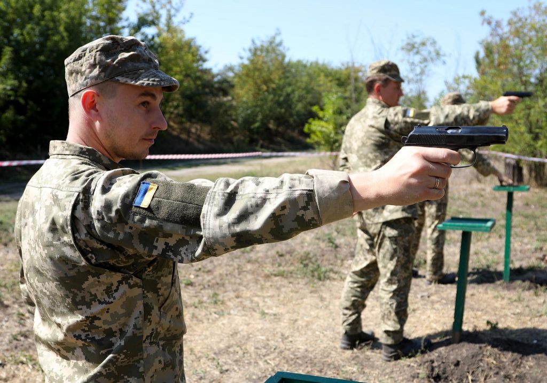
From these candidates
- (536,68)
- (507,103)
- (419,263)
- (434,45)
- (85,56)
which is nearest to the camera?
(85,56)

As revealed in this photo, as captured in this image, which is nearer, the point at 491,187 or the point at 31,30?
the point at 491,187

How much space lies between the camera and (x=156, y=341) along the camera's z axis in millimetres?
1609

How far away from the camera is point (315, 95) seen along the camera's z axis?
3778 cm

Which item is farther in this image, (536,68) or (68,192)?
(536,68)

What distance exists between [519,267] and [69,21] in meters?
15.8

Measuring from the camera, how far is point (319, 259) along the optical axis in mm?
6621

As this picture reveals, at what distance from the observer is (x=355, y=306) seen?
4148mm

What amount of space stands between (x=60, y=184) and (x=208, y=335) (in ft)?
11.0

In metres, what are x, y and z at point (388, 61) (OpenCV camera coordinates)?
(0.99, -1.13, 4.27)

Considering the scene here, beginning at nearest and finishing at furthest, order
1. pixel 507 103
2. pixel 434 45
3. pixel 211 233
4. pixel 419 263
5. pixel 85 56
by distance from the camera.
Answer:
pixel 211 233
pixel 85 56
pixel 507 103
pixel 419 263
pixel 434 45

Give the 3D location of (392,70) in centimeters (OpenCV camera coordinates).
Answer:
(103, -105, 429)

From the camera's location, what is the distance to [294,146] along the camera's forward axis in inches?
1350

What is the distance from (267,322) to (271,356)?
0.70 m

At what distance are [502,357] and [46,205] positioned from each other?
3513mm

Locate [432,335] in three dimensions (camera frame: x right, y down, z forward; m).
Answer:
(1.44, 1.30, 4.45)

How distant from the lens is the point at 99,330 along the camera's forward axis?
1.51 m

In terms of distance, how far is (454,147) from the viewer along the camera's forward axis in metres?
1.52

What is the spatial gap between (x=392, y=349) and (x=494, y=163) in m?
9.87

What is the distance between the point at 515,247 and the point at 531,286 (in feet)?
5.83

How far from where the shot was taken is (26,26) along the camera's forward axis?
15.3m

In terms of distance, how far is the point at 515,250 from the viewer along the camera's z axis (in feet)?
23.2
